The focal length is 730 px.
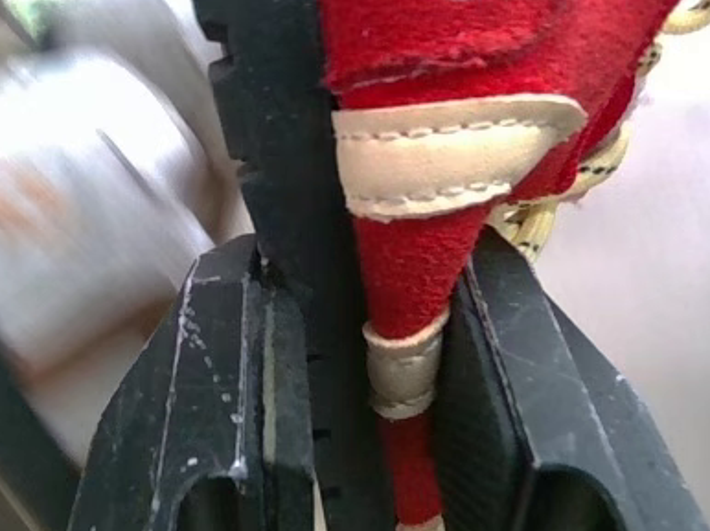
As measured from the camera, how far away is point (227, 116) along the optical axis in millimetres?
68

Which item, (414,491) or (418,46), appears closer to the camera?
(418,46)

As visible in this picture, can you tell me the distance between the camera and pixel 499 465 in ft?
0.214

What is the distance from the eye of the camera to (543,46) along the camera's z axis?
6.2 cm

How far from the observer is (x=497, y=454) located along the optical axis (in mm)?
65

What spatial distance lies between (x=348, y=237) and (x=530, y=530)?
0.030m

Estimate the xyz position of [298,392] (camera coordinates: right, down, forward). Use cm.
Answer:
(-0.5, 1.2, 7.1)

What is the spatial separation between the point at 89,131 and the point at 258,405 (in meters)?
0.080

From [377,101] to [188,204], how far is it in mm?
81

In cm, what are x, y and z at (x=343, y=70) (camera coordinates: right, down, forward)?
(-0.1, -1.7, 6.3)

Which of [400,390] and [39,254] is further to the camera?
[39,254]

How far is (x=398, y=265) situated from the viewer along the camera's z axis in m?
0.069

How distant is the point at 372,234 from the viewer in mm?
68

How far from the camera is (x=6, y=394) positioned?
0.375 ft

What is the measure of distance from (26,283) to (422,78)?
7.7 cm

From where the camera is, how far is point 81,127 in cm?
12.6

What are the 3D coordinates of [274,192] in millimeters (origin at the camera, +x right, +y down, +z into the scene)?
(-8, -7, 71)

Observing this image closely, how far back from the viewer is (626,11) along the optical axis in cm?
6.5

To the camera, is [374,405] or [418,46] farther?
[374,405]
